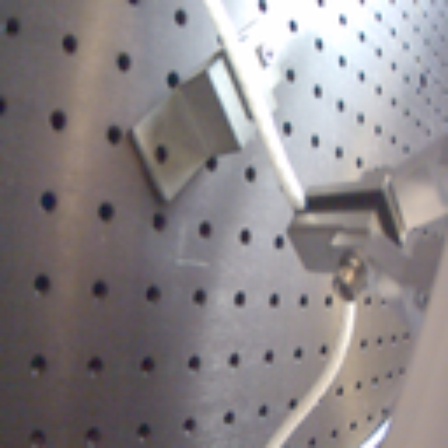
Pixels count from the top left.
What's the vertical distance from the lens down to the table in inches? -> The camera is at 5.8 in.
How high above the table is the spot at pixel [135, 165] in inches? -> Its height is 0.0 in.
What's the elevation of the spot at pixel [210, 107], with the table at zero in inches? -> Its height is 0.8 in.
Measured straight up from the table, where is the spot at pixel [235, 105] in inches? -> Its height is 1.1 in.
